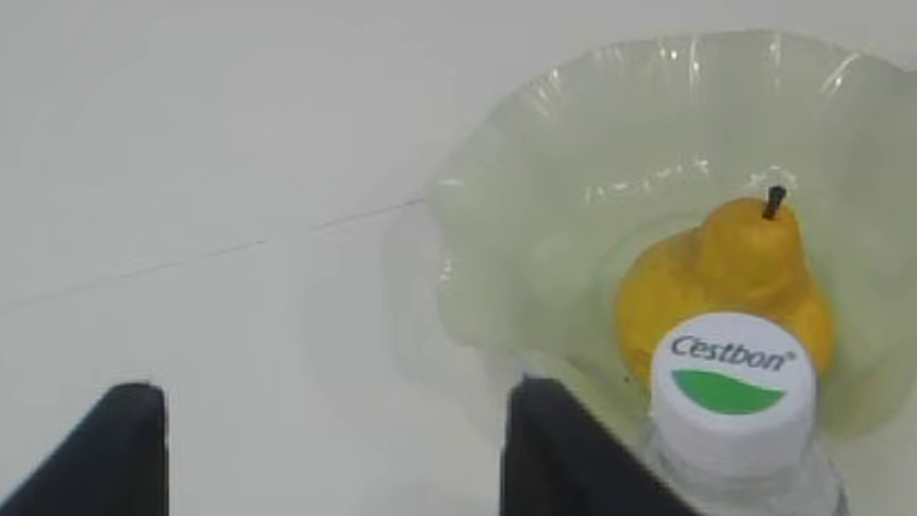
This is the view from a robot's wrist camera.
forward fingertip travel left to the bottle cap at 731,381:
9.6 centimetres.
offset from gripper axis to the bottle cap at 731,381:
8.2 centimetres to the right, 4.9 centimetres down.
